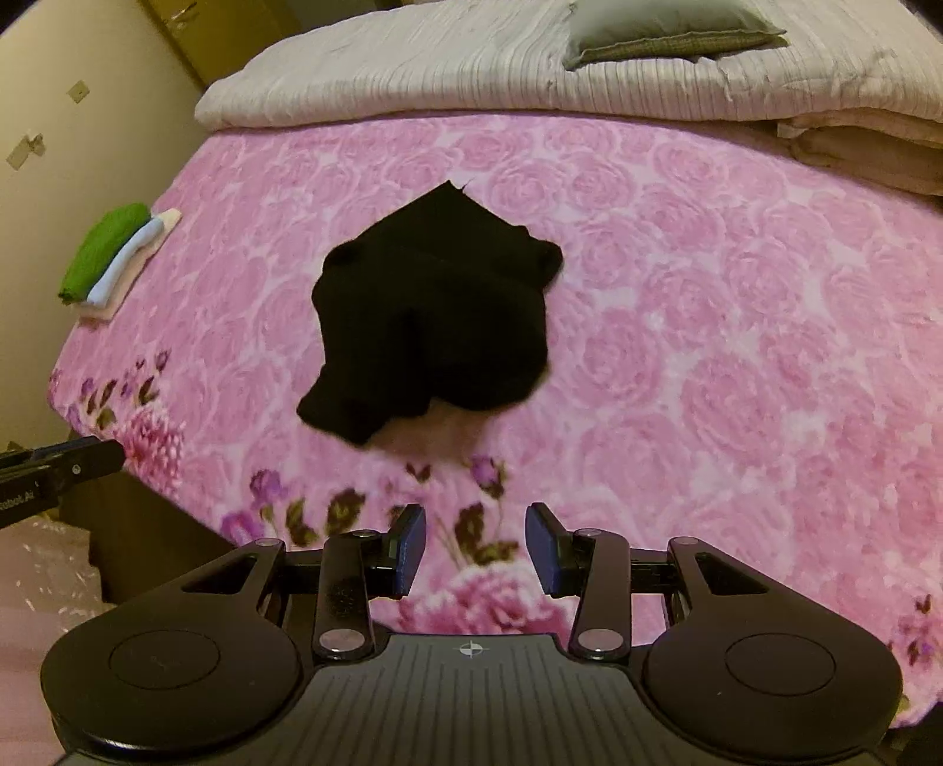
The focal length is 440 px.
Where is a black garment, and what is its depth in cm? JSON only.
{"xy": [429, 318], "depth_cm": 38.9}
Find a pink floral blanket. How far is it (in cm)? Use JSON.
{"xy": [707, 329], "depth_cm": 46.4}
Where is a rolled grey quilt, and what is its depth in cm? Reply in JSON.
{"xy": [471, 64], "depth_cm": 65.4}
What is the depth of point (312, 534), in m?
0.469
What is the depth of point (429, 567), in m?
0.426
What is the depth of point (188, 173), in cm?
95.3
